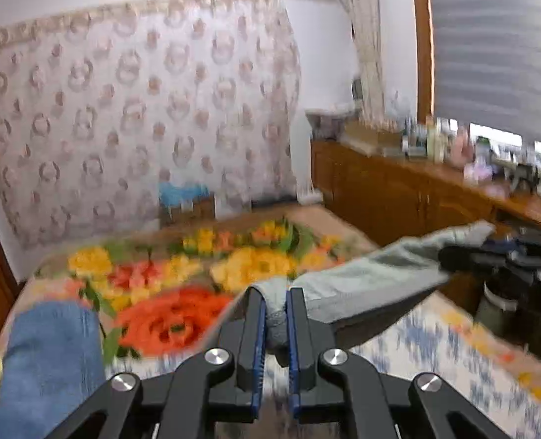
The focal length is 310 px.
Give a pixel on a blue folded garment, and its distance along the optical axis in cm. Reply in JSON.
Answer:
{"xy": [44, 374], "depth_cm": 25.3}

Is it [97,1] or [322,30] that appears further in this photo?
[322,30]

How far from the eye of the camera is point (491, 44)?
1147 mm

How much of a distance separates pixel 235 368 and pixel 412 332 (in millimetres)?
451

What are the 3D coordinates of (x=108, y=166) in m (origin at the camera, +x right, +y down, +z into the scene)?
(-1.054, -0.341, 1.756)

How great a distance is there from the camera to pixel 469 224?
3.879ft

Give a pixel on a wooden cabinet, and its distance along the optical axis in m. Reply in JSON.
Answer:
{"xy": [401, 196], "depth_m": 1.573}

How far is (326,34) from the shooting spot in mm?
2019

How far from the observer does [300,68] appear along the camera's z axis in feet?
6.74

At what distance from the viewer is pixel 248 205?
2238 mm

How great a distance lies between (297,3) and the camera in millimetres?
1833

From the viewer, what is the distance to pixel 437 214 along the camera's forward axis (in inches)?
53.39

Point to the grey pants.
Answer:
(361, 280)

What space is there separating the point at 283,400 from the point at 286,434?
0.169 feet

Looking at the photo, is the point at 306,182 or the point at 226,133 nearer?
the point at 226,133

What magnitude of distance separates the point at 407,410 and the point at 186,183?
6.827ft

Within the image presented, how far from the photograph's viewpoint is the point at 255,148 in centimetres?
211.5

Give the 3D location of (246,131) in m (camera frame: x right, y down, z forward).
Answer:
(-0.166, -0.612, 2.054)

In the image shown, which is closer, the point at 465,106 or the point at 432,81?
the point at 465,106

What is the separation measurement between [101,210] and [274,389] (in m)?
1.89
